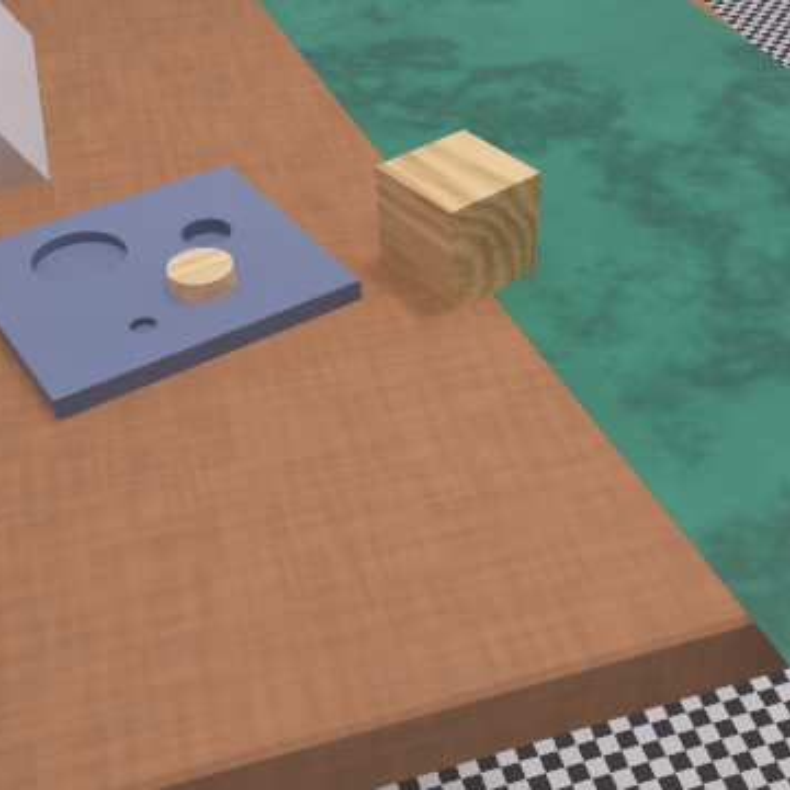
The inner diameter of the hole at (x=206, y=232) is 1.8 centimeters.
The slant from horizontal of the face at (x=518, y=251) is 90°.
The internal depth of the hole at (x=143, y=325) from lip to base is 0.3 centimeters.
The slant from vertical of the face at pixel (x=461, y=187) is 90°.
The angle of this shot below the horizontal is 40°.
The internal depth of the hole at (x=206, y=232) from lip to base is 0.6 centimeters.
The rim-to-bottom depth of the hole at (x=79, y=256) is 0.5 centimeters.
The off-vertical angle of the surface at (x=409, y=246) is 0°.
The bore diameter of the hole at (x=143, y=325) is 0.9 centimeters.
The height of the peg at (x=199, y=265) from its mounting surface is 0.7 centimeters.
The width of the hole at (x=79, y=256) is 3.3 centimeters.
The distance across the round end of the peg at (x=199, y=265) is 2.2 centimeters.
